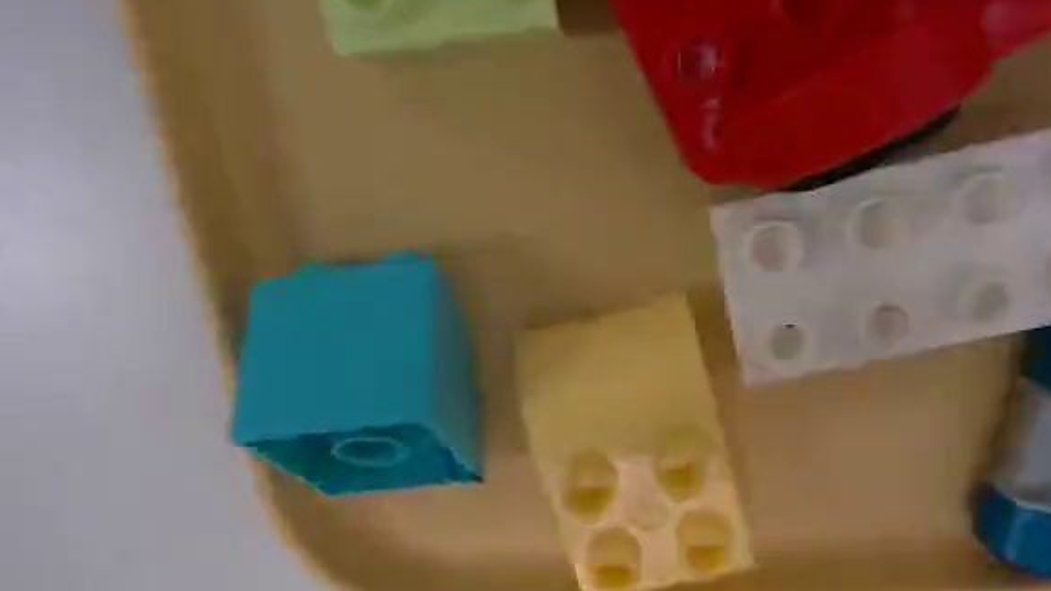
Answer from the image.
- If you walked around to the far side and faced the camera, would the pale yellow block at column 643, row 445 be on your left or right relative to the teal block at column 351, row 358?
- Left
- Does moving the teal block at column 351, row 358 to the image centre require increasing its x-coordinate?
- Yes
